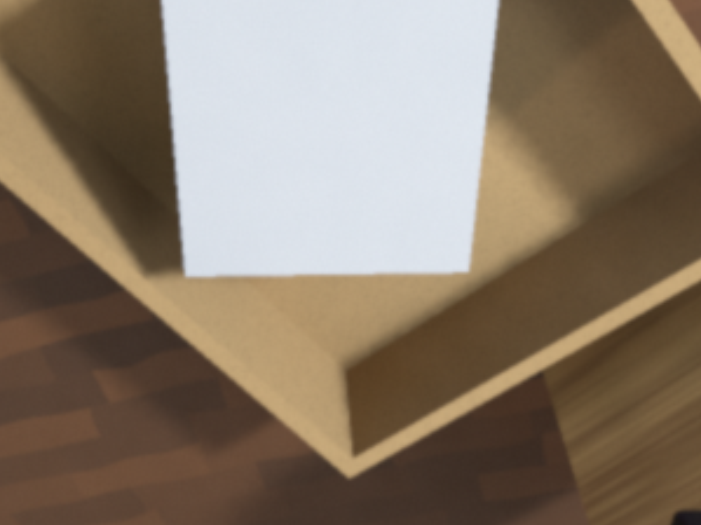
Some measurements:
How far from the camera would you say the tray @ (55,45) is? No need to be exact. 24 cm
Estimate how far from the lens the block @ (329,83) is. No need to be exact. 20 cm
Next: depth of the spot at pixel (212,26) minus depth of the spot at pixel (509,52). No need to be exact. -5 cm
